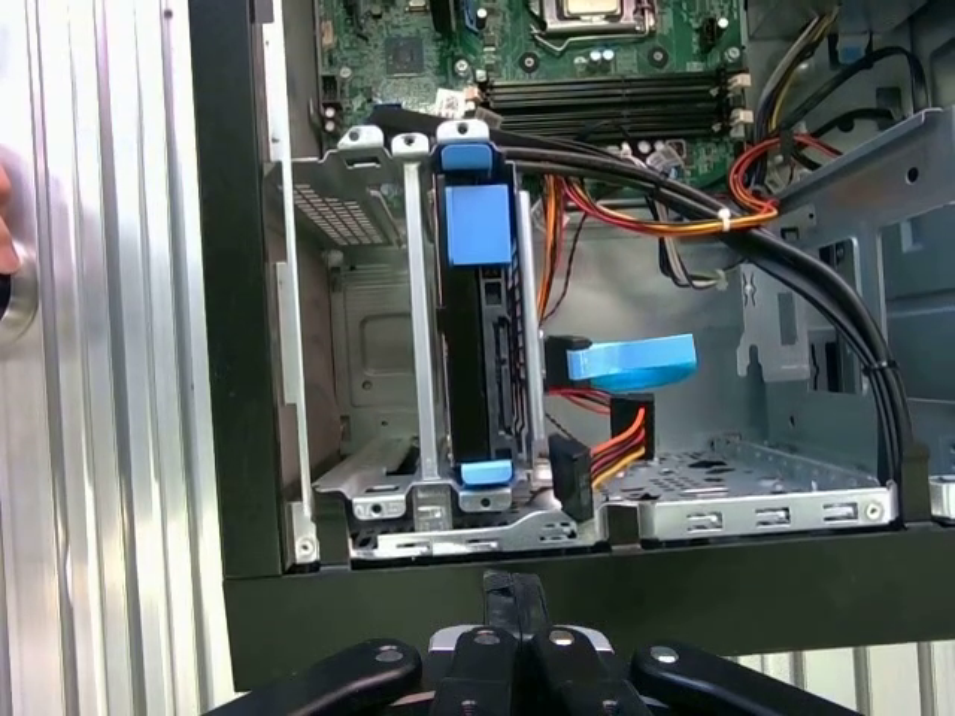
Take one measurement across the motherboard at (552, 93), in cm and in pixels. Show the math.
Actual size ≈ 22.6 cm
Opposite edges: (321, 93), (724, 93)
Size in pixels = 724 - 321 = 403 px
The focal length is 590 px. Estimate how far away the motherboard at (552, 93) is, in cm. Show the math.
Distance from the camera = focal length * actual size / size in pixels = 590 * 22.6 / 403 = 33.1 cm
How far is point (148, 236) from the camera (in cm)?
35.0
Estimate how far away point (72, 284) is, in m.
0.35
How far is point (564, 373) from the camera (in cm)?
15.9
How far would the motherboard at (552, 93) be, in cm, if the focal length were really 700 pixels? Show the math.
Distance from the camera = focal length * actual size / size in pixels = 700 * 22.6 / 403 = 39.3 cm
